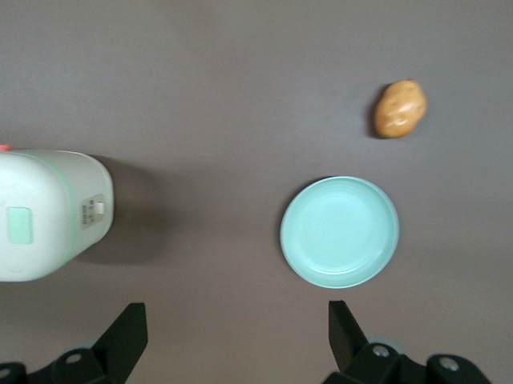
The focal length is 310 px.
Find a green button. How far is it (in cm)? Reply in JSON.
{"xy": [18, 216], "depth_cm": 35.6}
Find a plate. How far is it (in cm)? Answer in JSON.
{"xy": [339, 235], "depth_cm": 54.3}
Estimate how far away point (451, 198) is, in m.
0.54
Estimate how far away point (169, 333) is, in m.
0.58
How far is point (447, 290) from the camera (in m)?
0.57
